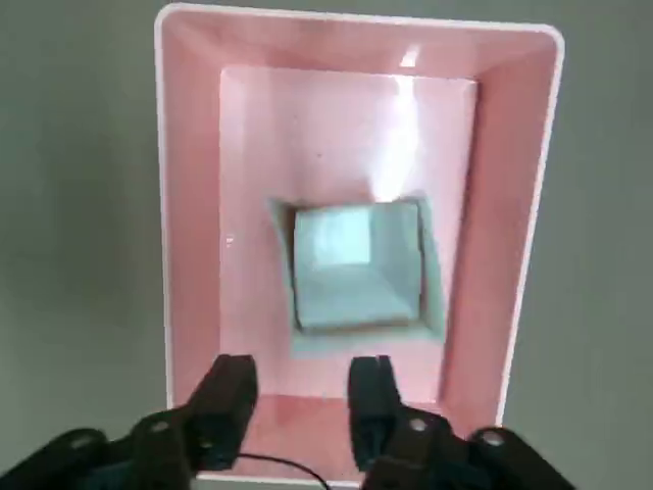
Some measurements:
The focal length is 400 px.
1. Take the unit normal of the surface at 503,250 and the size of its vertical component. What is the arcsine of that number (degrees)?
4
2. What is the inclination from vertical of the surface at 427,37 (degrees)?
3
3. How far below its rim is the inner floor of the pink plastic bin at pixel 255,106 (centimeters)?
10
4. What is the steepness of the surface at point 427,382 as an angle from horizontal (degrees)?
0
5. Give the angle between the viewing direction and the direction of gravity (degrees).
11
